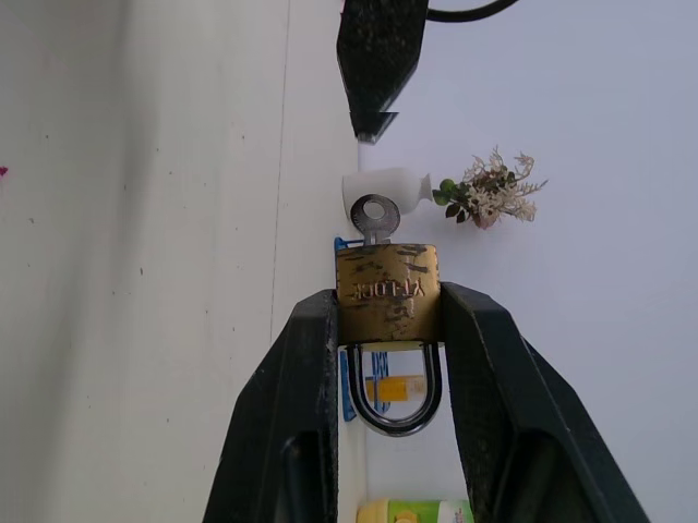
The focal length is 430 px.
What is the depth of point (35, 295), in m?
0.141
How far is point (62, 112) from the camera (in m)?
0.157
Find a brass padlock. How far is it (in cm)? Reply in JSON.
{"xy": [388, 289], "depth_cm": 9.7}
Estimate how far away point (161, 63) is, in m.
0.216
